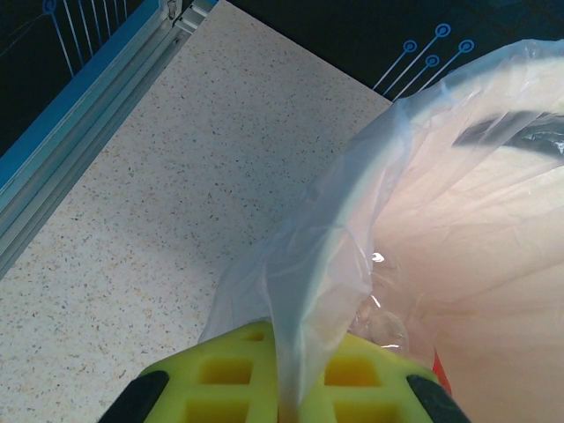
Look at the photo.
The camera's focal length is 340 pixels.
1. Find the distance between the spot at pixel column 337, row 319 and the camera.
~7.2 cm
2. How far does the camera sit from the spot at pixel column 182, row 112?
~40.7 cm
3. Along the viewing direction, how far away is the spot at pixel column 294, row 186?
~42.5 cm
